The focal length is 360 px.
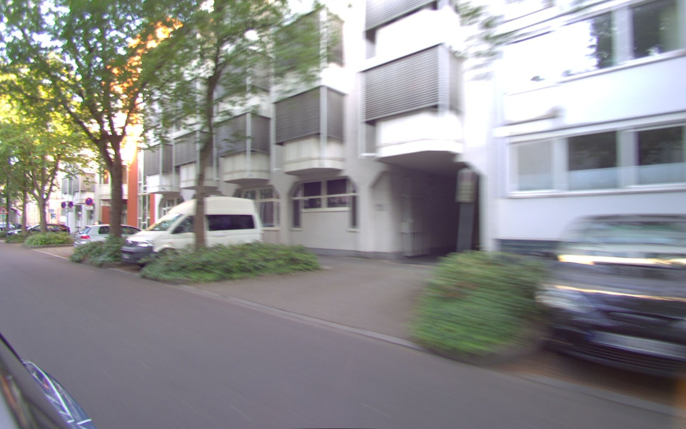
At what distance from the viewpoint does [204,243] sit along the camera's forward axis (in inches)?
398

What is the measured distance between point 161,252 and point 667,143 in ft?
53.7

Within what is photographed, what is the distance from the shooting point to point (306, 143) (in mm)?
13716

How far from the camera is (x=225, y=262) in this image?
9.56 metres

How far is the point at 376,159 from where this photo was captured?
11767mm

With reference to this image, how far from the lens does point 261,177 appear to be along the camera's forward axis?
54.9ft

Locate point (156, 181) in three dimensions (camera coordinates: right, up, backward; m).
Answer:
(-11.69, 2.02, -22.99)

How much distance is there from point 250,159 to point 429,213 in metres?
8.42

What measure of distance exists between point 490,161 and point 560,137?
1780mm

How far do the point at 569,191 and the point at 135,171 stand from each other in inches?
1198

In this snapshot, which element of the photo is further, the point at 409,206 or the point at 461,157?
the point at 409,206

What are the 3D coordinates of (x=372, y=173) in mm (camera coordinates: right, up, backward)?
(1256, 1429, -13042)

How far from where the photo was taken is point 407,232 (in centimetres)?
1343

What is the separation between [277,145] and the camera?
15.1 metres

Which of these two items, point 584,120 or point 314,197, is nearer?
point 584,120

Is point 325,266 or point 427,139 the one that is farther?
point 325,266

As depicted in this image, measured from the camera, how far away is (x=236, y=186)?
18958mm

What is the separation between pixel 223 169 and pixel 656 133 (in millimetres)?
18227

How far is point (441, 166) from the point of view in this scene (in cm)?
1335

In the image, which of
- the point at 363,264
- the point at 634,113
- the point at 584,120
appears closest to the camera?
the point at 634,113

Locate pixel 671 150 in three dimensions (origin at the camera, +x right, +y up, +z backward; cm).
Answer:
(1067, 195, -1139)

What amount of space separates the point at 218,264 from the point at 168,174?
16.0 meters

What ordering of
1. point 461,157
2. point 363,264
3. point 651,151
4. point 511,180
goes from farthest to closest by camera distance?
point 651,151
point 363,264
point 461,157
point 511,180
